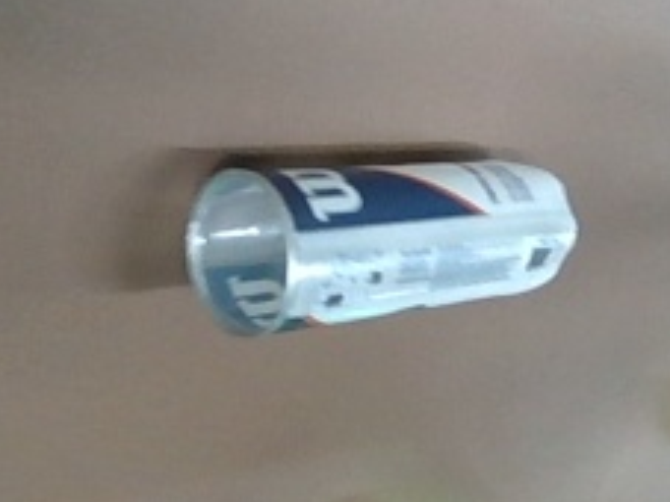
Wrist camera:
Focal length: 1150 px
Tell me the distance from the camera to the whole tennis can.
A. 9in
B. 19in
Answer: B
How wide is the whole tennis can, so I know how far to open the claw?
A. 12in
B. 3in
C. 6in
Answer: B
